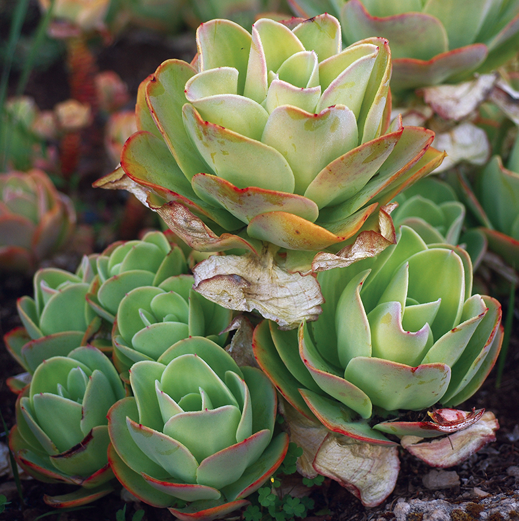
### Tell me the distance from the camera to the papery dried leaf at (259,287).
about 46.0 centimetres

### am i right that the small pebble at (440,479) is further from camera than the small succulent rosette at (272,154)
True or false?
true

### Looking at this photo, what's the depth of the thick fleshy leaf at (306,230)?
about 42.8 centimetres

